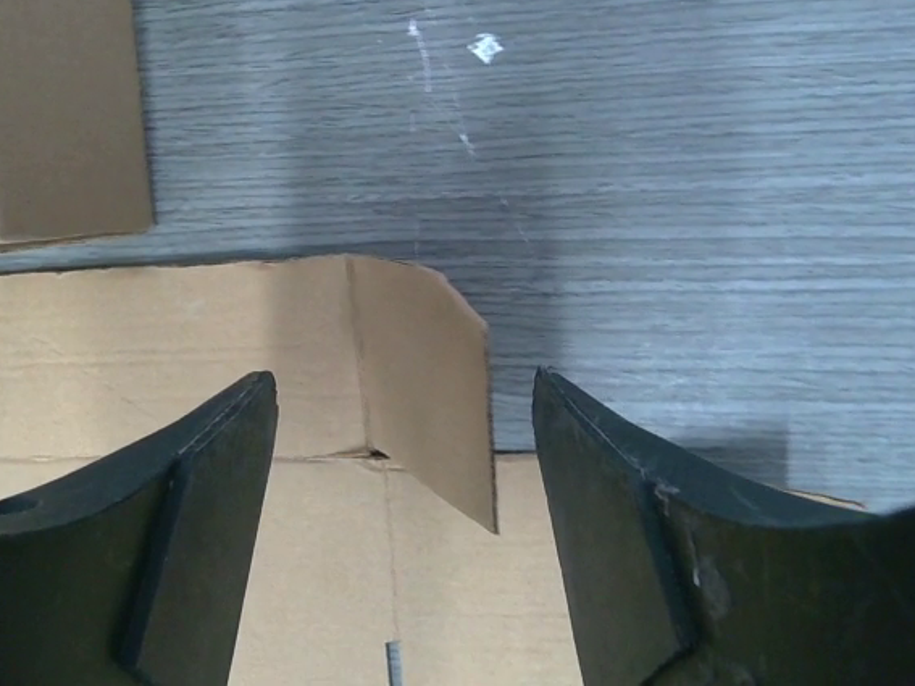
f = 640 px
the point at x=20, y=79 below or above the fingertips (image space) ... above
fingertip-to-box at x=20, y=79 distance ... 4.1 inches
